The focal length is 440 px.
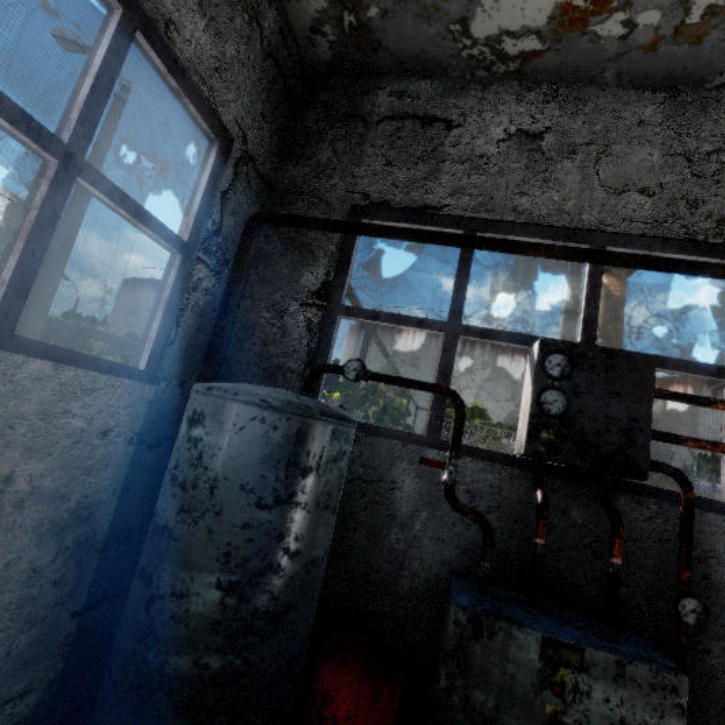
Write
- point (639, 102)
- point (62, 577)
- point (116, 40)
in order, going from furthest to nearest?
point (639, 102) → point (62, 577) → point (116, 40)

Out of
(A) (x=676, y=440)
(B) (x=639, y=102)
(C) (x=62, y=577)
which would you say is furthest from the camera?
(B) (x=639, y=102)

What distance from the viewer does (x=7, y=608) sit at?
2.90m

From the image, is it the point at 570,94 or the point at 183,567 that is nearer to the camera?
the point at 183,567

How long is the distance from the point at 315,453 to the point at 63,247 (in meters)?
8.29

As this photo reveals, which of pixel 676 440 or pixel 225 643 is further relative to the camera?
pixel 676 440

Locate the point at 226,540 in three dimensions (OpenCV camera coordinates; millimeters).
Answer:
(-912, 1185, 3013)

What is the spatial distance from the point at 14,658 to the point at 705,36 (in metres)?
7.60

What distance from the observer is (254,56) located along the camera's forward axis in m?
4.22

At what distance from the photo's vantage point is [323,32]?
479 centimetres

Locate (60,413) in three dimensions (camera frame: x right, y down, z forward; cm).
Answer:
(-203, 34, 296)

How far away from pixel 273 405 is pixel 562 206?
3.63 m

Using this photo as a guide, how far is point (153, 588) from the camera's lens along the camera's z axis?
3.07 meters

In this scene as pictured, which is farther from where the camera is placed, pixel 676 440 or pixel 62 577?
pixel 676 440

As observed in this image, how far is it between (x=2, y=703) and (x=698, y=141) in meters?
7.53

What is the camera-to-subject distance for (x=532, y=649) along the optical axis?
2.94 meters

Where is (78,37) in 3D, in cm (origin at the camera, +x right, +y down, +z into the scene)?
(-661, -756, 966)

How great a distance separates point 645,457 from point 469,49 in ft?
14.7

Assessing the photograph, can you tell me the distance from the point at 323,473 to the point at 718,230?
14.4 ft

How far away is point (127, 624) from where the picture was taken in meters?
3.15

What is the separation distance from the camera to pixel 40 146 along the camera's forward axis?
8.08ft

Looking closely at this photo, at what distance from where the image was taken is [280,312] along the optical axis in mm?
4840

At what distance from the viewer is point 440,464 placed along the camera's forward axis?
3763 millimetres
